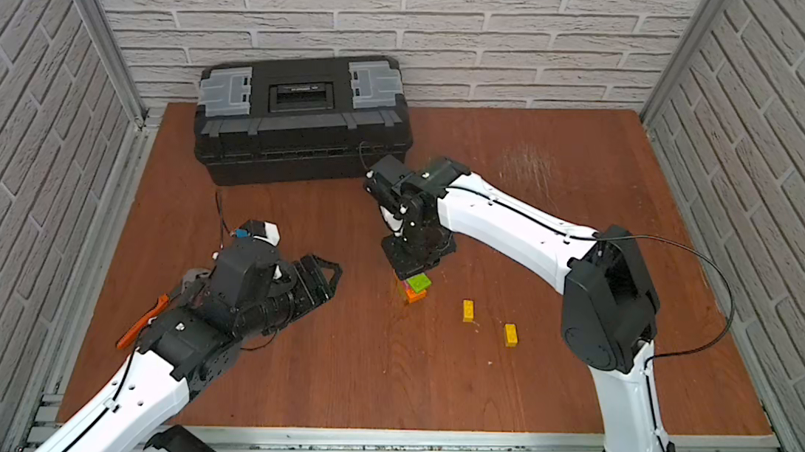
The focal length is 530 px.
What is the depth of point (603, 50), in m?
1.14
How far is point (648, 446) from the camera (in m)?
0.62
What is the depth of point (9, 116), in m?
0.82
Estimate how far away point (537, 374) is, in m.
0.87
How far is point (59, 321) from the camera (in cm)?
96.8
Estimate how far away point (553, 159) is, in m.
1.16
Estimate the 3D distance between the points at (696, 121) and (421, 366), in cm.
75.5
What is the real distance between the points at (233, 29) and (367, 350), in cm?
68.3
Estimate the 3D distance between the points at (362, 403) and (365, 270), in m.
0.23
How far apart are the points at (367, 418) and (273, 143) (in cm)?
49.8
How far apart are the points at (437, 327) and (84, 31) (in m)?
0.87
